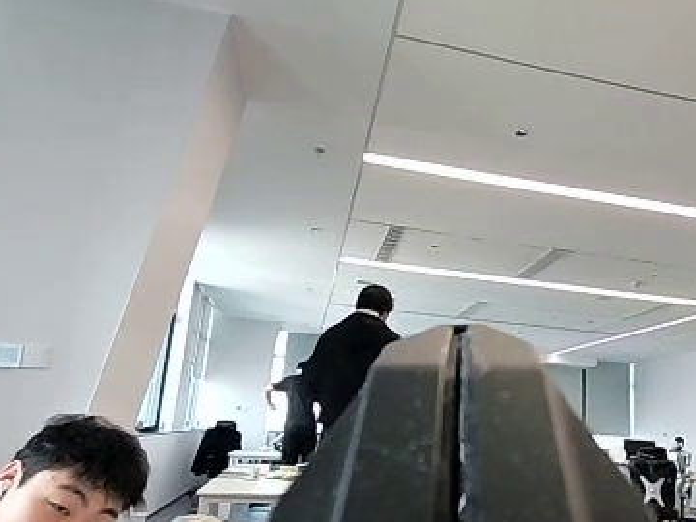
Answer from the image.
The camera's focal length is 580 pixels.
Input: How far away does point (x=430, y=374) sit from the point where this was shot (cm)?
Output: Roughly 7.3 centimeters from the viewpoint.
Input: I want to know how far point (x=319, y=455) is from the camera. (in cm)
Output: About 6.6 centimeters.
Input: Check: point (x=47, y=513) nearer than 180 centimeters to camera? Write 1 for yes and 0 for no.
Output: 1
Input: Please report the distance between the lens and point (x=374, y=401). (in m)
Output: I'd estimate 0.070 meters.
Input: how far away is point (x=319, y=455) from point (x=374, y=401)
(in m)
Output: I'd say 0.009 meters.
